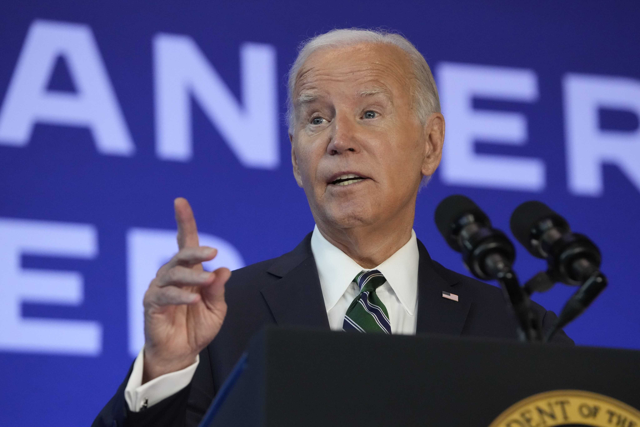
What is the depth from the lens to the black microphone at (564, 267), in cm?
558.0
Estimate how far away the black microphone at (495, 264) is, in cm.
557.8
